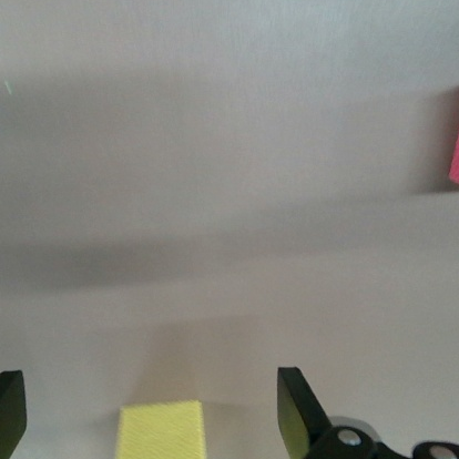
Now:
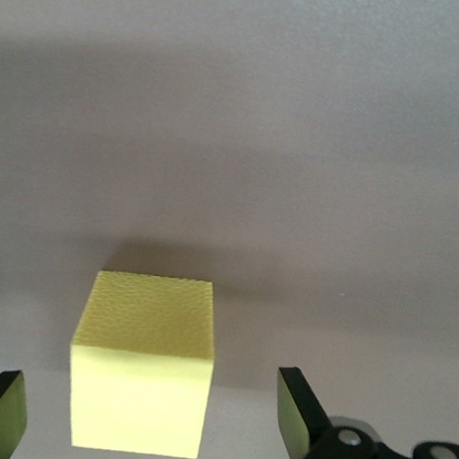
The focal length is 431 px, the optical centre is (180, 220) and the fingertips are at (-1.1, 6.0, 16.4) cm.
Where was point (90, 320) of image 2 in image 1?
[122, 453]
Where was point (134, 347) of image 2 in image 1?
out of view
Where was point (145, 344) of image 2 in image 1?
out of view
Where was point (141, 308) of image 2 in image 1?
[153, 435]
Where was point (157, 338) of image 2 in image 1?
[166, 457]
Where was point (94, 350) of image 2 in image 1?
out of view
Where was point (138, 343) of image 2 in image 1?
out of view
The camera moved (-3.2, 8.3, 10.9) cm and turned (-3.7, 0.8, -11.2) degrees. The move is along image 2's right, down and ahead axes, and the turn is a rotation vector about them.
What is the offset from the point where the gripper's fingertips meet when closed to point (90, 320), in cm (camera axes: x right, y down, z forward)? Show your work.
Same point in image 1: (122, 453)
Lens distortion: small
With the camera's turn undone = (122, 453) rotated by (3.7, -0.8, 11.2) degrees = (77, 403)
Shift in y = 403 - 320 = 83 px
Pixels from centre = 403 - 220 = 183 px
Depth = (focal length × move down - pixels from centre × move ahead) / shift = (431 × 8.3 - 183 × 10.9) / 83 = (3577.3 - 1994.7) / 83 = 1582.6 / 83 = 19.1 cm
Right of the camera = (x - centre x) × depth / focal length = (90 - 180) × 19.1 / 431 = -4.0 cm
Down from the camera = (y - centre y) × depth / focal length = (320 - 220) × 19.1 / 431 = 4.4 cm
Offset = (right, down, depth) - fingertips = (-4.0, 4.4, 19.1) - (-1.1, 6.0, 16.4) = (-2.9, -1.6, 2.7) cm
Between the fingers? no
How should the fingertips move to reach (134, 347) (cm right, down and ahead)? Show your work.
Same point in image 1: out of view, so can't triangulate
Estimated depth ≈ 17.4 cm
Right of the camera = (x - centre x) × depth / focal length = (134 - 180) × 17.4 / 431 = -1.9 cm
Down from the camera = (y - centre y) × depth / focal length = (347 - 220) × 17.4 / 431 = 5.1 cm
Offset = (right, down, depth) - fingertips = (-1.9, 5.1, 17.4) - (-1.1, 6.0, 16.4) = (-0.8, -0.9, 1.0) cm
Between the fingers? maybe
